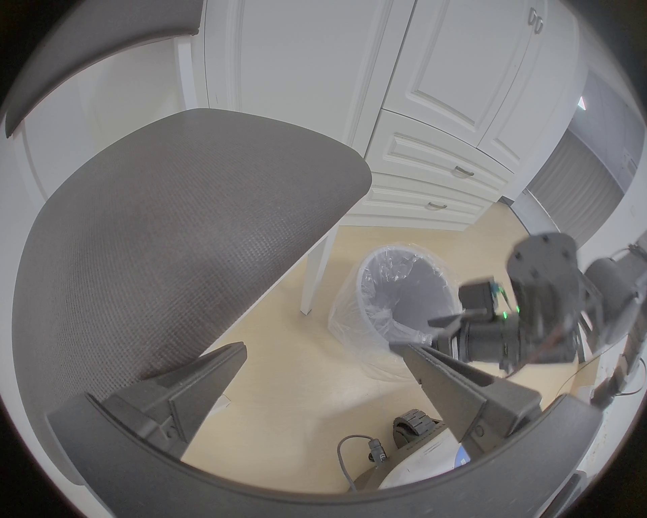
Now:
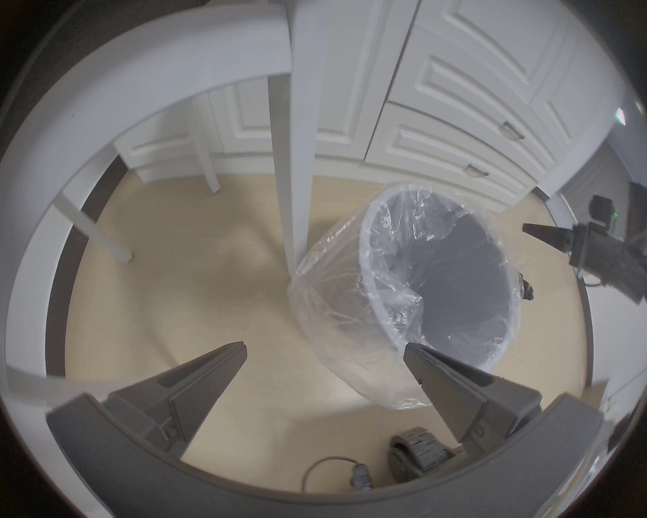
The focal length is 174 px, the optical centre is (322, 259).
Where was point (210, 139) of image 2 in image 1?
hidden
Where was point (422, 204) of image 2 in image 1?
[389, 259]
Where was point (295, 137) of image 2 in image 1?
[324, 251]
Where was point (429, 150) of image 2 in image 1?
[396, 199]
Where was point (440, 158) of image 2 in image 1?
[406, 202]
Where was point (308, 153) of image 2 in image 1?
[328, 254]
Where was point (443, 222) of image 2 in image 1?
[405, 265]
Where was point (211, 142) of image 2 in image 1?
hidden
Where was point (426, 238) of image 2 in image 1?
[394, 279]
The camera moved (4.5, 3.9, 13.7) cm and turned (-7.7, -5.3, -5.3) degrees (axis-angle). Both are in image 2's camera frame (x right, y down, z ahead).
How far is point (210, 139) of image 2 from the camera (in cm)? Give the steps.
Match in image 1: hidden, so can't triangulate
Estimated depth ≈ 35.9 cm
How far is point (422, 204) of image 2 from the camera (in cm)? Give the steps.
Match in image 1: (389, 259)
Lens distortion: too large to triangulate
Estimated depth ≈ 20.3 cm
